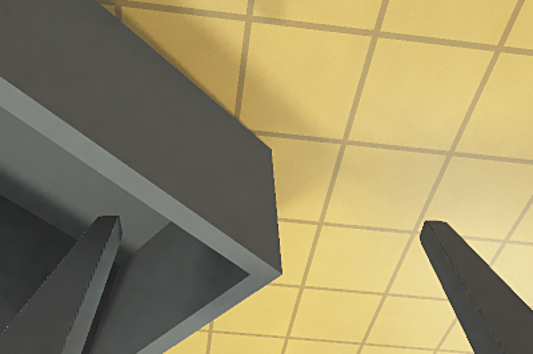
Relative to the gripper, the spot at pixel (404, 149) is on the right.
